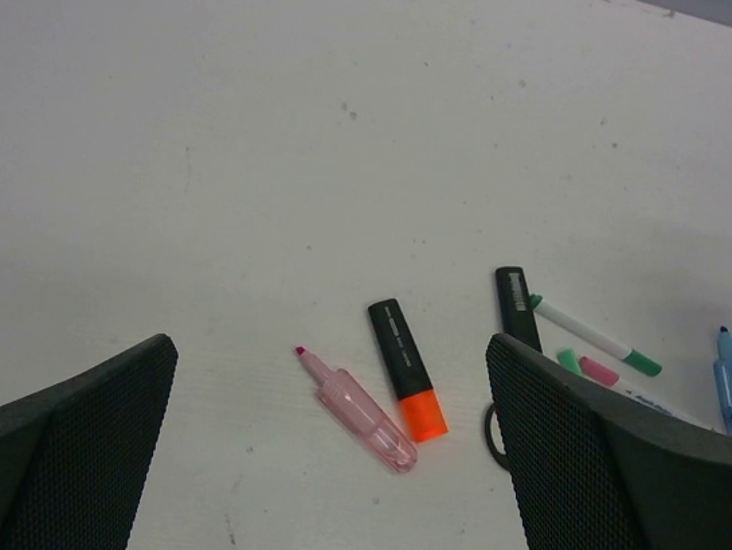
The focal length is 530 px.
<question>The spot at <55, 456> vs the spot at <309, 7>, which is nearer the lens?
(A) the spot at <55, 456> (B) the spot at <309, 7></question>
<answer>A</answer>
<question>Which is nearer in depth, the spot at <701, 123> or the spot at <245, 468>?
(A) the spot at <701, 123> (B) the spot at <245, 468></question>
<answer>B</answer>
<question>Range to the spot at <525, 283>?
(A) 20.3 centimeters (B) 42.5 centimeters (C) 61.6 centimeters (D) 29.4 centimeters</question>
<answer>B</answer>
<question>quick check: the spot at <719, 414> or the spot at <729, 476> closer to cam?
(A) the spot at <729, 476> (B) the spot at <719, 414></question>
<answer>A</answer>
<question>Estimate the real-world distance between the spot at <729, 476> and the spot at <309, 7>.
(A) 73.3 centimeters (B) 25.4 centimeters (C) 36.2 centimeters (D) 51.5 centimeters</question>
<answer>D</answer>
